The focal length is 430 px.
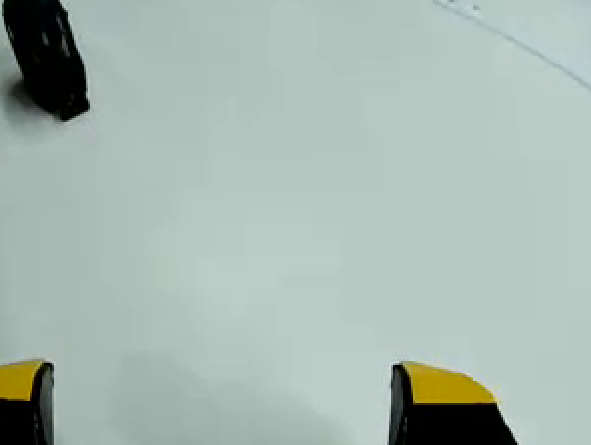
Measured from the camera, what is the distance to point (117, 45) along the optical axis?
0.329m

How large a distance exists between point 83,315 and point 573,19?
700 mm

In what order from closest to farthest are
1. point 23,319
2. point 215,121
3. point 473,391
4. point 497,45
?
point 473,391
point 23,319
point 215,121
point 497,45

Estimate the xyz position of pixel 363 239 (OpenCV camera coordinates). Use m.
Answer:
(0.037, 0.010, 0.227)

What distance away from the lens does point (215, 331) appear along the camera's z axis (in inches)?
7.40

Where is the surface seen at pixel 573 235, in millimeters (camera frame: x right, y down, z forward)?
(187, 16, 241)

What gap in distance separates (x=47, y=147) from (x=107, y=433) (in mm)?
194

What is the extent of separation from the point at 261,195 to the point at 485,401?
176 mm

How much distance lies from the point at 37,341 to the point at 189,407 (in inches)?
3.13

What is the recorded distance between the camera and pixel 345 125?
28.4cm

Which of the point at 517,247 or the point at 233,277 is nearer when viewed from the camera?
the point at 233,277

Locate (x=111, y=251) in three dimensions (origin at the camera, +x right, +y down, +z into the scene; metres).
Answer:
(-0.095, 0.017, 0.206)

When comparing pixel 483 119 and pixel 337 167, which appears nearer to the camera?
pixel 337 167

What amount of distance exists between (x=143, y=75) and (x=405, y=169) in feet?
0.689

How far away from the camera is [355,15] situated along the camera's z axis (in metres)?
0.393

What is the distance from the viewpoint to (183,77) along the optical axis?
0.996 ft

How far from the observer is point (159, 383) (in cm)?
16.9

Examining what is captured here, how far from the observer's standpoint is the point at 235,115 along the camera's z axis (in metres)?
0.281

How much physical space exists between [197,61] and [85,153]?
0.413 feet

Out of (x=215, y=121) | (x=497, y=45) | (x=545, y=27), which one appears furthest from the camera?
(x=545, y=27)

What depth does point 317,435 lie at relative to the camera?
164 mm

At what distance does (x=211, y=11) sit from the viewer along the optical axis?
1.244 ft

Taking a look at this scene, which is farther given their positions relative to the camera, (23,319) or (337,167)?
(337,167)
